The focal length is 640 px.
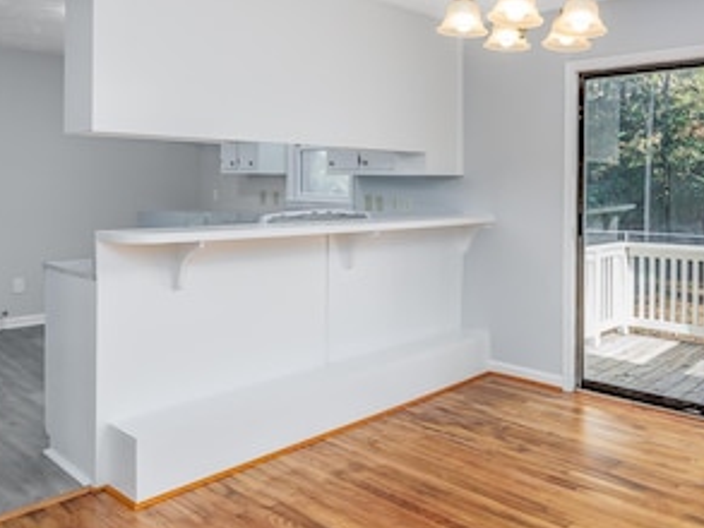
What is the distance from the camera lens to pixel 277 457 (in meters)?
3.45

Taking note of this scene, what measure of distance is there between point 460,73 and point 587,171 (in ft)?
4.03

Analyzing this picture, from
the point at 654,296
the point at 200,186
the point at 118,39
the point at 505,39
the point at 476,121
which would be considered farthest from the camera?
the point at 200,186

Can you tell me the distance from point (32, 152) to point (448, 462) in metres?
4.98

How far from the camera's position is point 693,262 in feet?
11.3

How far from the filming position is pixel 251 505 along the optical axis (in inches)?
117

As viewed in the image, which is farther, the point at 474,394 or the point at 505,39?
the point at 474,394

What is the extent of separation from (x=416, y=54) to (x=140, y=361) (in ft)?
8.08

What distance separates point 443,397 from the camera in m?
4.16

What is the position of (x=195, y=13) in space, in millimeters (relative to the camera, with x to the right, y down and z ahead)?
(-709, -1218, 3247)

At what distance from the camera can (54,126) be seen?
6.53 meters

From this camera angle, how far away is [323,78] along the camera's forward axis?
379 centimetres

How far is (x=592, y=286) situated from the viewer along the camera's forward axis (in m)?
3.99

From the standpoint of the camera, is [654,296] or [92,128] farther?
[654,296]

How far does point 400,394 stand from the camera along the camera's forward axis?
4.00 metres

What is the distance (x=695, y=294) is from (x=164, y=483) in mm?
2857

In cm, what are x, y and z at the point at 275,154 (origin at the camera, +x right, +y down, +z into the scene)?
(-62, -101, 605)

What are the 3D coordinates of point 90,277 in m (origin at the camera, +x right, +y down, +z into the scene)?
(-1.12, 0.04, 3.29)

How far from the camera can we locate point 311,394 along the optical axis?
3598 millimetres

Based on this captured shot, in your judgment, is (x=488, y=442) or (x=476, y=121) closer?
(x=488, y=442)

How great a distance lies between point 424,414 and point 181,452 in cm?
136

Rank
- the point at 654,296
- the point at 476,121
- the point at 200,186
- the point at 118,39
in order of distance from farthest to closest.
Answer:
1. the point at 200,186
2. the point at 476,121
3. the point at 654,296
4. the point at 118,39

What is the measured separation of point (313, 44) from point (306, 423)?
2076 mm
